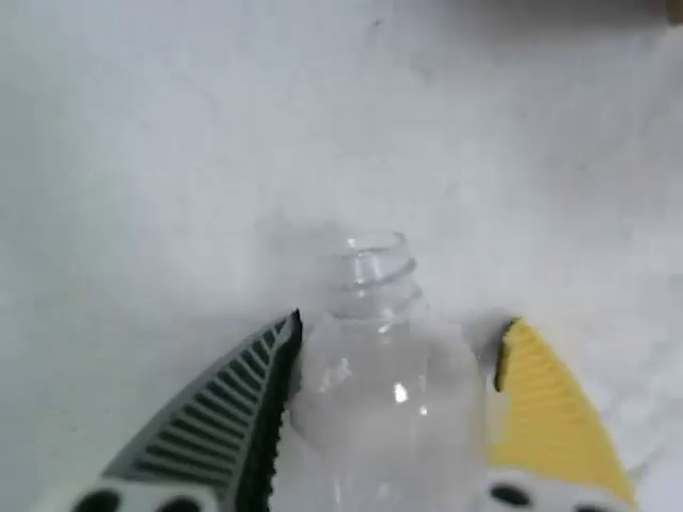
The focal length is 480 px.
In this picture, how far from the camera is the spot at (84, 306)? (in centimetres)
14.1 cm

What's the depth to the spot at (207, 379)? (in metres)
0.103 m

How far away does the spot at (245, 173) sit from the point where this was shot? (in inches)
5.0 in

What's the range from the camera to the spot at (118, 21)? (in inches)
4.6 in

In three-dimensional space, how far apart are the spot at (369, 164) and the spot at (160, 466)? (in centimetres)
8.3 cm

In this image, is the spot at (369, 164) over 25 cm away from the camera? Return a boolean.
False

